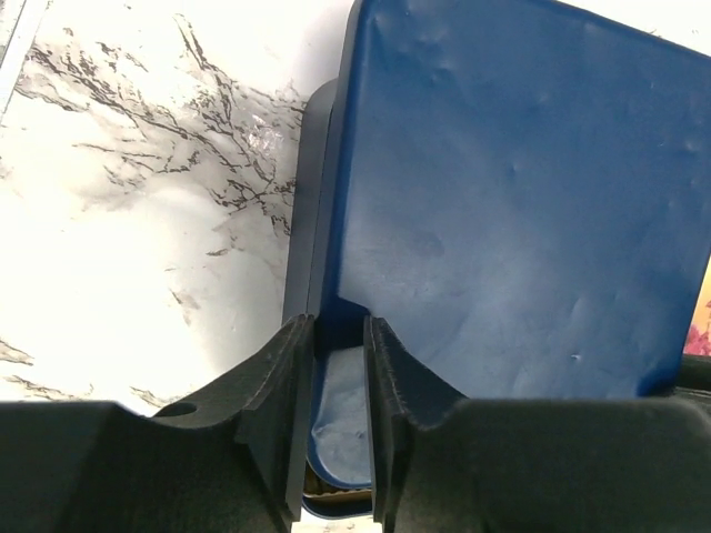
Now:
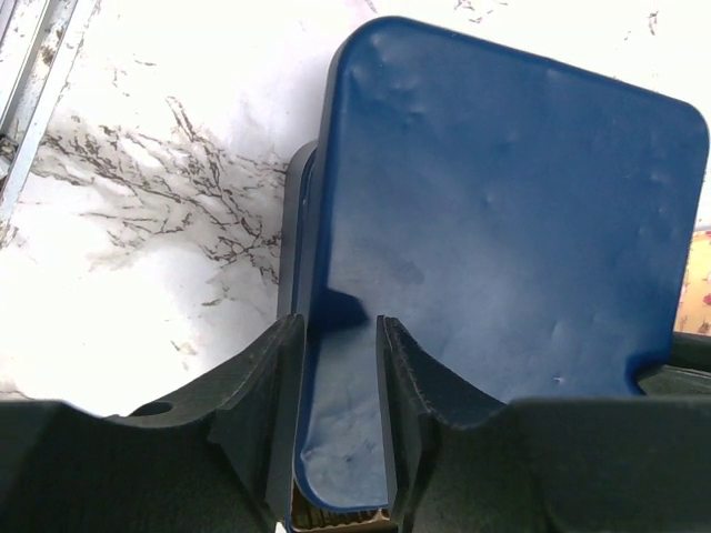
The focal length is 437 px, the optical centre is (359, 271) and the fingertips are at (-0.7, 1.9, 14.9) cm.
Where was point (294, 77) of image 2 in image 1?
[319, 5]
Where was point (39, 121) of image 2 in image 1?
[24, 33]
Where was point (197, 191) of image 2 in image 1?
[206, 126]
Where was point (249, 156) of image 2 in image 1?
[265, 90]
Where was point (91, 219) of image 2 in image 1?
[86, 151]
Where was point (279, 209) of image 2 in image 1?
[294, 152]
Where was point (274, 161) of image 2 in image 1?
[292, 98]
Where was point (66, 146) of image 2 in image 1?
[56, 63]
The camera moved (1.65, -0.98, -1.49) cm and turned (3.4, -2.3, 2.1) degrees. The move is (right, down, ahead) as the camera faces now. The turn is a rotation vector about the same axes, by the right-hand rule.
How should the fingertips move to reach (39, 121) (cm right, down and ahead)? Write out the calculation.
Match in image 1: (24, 33)
Lens distortion: small
Without the rotation = (24, 33) rotated by (-3.4, 2.3, -2.1) degrees = (52, 83)
Parallax in y = 83 - 121 = -38 px
Pixels from centre = 83 - 271 = -188 px
Depth = (focal length * move down - pixels from centre * move ahead) / parallax = (437 * (-0.98) - (-188) * (-1.49)) / (-38) = (-428.26 - 280.12) / (-38) = -708.38 / (-38) = 18.6 cm
Right of the camera ≈ -13.8 cm
Down from the camera ≈ -6.5 cm
From the fingertips = (right, down, depth) - fingertips = (-13.8, -6.5, 18.6) - (-0.7, 1.9, 14.9) = (-13.1, -8.4, 3.7) cm
Between the fingers? no
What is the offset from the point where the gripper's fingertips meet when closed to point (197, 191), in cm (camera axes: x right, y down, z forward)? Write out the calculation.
Match in image 1: (206, 126)
Lens distortion: small
Without the rotation = (206, 126) rotated by (-3.4, 2.3, -2.1) degrees = (223, 161)
Parallax in y = 161 - 191 = -30 px
Pixels from centre = 161 - 271 = -110 px
Depth = (focal length * move down - pixels from centre * move ahead) / parallax = (437 * (-0.98) - (-110) * (-1.49)) / (-30) = (-428.26 - 163.9) / (-30) = -592.16 / (-30) = 19.7 cm
Right of the camera = (x - centre x) * depth / focal length = (197 - 359) * 19.7 / 437 = -7.3 cm
Down from the camera = (y - centre y) * depth / focal length = (191 - 271) * 19.7 / 437 = -3.6 cm
From the fingertips = (right, down, depth) - fingertips = (-7.3, -3.6, 19.7) - (-0.7, 1.9, 14.9) = (-6.6, -5.5, 4.8) cm
Between the fingers? no
